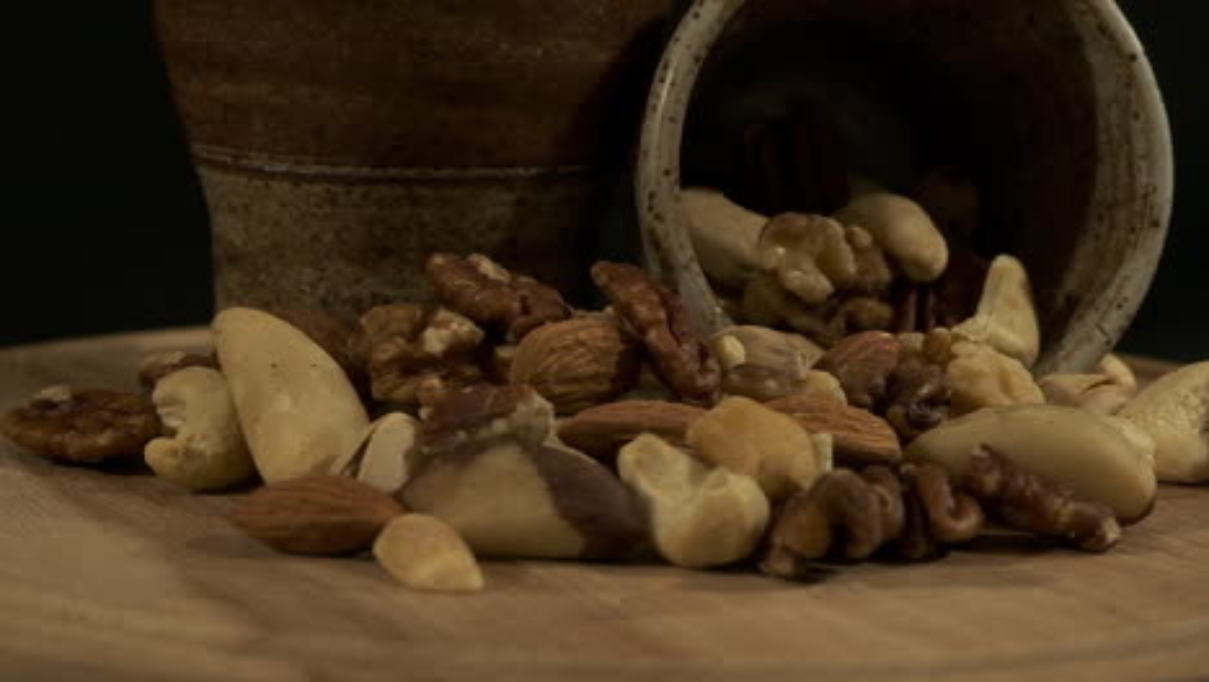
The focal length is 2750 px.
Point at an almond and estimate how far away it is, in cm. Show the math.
Pixel: (316, 515)
Edge pixels: (233, 517), (401, 512)
Size in pixels = √((401 - 233)² + (517 - 512)²) = 168 px
Physical size ≈ 2.3 cm
Distance = focal length × physical size / size in pixels = 2750 × 2.3 / 168 = 37.6 cm
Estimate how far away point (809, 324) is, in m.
0.49
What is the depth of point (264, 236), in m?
0.50
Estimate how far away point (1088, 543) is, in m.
0.39
